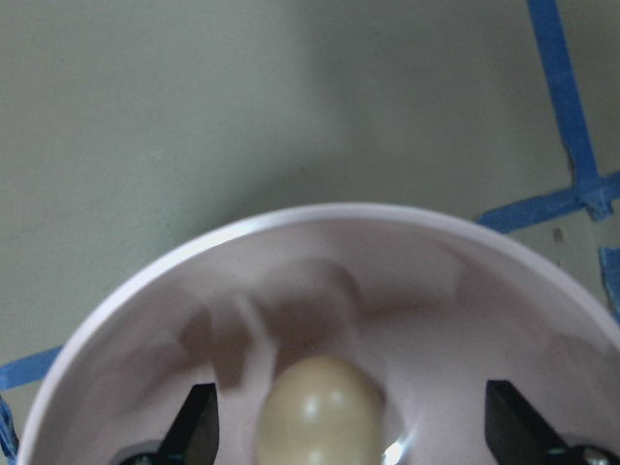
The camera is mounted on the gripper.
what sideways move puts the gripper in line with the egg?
left: 0.4 inches
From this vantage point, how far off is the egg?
5.6 inches
